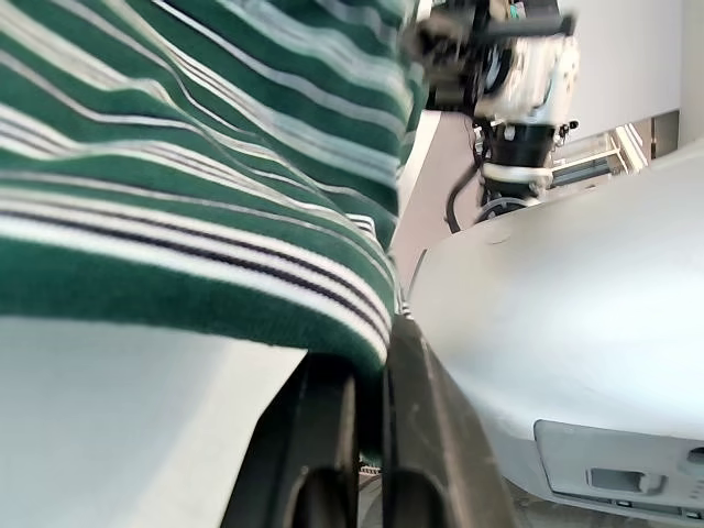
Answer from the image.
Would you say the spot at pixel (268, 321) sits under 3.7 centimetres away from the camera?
No.
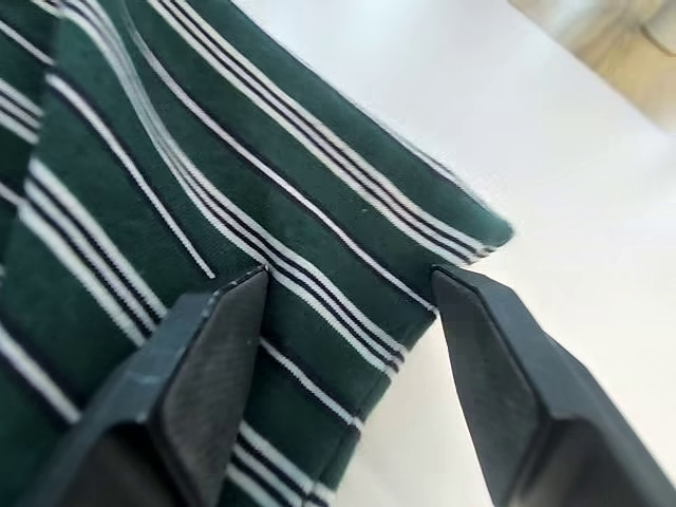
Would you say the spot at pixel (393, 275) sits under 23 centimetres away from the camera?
Yes.
